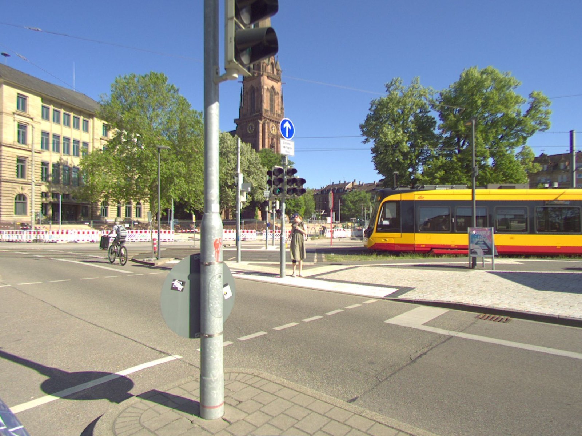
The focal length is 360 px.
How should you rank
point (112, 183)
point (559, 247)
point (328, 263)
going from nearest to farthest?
point (328, 263)
point (559, 247)
point (112, 183)

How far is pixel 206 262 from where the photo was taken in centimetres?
1492

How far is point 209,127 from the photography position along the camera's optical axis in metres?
2.42

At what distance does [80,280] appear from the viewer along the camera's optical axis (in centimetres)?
963

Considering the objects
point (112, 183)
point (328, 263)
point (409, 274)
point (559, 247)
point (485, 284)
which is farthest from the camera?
point (112, 183)

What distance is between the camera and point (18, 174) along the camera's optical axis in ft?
164

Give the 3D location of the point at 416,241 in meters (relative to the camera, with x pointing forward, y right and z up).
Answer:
(17.96, 6.08, -1.12)

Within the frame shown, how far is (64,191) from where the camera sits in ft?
178

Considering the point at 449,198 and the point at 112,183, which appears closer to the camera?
the point at 449,198

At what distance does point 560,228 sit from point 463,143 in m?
32.5

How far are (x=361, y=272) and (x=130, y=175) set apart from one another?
3950 cm

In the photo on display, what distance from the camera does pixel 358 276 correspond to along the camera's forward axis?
10.6 metres

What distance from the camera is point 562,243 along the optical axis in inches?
683

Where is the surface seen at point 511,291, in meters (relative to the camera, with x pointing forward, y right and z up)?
(7.97, 4.69, -1.54)

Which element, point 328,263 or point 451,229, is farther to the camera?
point 451,229

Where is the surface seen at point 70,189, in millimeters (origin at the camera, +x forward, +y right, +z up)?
(55031, -34337, 4335)

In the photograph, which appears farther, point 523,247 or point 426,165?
point 426,165

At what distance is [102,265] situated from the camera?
44.7 feet

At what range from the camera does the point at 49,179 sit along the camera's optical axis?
51.6 metres

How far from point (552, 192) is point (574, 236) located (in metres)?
2.19

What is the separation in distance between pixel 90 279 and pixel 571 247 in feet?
65.9

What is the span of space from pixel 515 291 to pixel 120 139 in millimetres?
50205

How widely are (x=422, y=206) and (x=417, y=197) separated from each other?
0.54 metres
